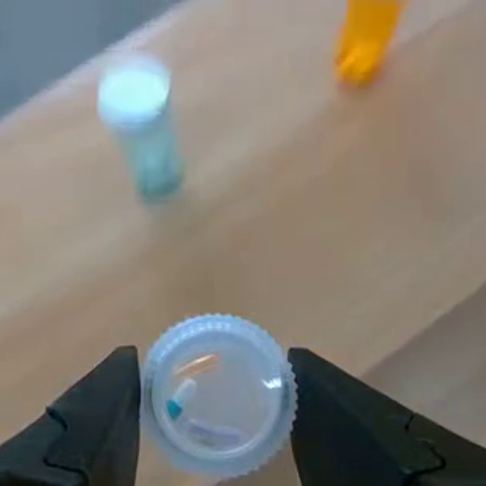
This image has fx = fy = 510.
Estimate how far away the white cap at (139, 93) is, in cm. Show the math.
Physical size ≈ 2.5 cm
Edges: (99, 93), (167, 93)
Size in the image = 167 - 99 = 68 px
Distance = focal length * physical size / size in the image = 510 * 2.5 / 68 = 18.8 cm
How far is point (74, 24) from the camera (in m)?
1.45
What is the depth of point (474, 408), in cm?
23.2
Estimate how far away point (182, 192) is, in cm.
23.1
